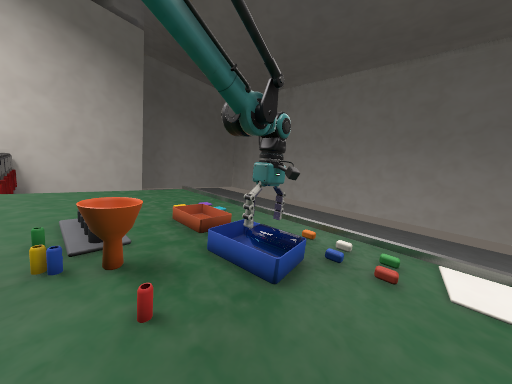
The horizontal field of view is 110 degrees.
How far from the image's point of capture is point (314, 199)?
21.194 feet

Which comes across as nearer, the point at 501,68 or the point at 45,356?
the point at 45,356

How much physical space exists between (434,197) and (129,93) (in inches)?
311.17

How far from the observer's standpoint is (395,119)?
4914mm

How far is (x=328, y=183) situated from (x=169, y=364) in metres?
6.460

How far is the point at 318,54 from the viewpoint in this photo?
4.825 metres

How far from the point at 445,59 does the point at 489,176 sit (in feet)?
9.435

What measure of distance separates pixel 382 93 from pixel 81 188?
795.4cm

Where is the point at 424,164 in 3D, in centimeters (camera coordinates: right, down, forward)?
(426.3, -69.6, 458.0)

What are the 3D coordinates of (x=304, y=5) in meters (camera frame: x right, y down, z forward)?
(0.924, -3.553, 3.448)

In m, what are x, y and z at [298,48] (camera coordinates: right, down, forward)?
(1.096, -3.700, 4.667)

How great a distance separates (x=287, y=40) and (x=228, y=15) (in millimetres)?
1469

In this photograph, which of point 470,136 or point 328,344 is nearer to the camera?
point 328,344

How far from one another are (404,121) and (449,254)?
352.1 cm

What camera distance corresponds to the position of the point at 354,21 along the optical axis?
12.115 feet

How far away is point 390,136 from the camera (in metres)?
4.999

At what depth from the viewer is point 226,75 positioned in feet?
0.969

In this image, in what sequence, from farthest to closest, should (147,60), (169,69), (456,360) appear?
(169,69), (147,60), (456,360)

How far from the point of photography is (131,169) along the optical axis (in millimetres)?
4668

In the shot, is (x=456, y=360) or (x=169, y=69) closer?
(x=456, y=360)

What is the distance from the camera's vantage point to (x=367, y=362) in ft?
0.769

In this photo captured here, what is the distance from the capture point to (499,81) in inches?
149.28

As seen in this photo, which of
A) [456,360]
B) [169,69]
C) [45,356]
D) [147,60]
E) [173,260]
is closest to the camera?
[45,356]
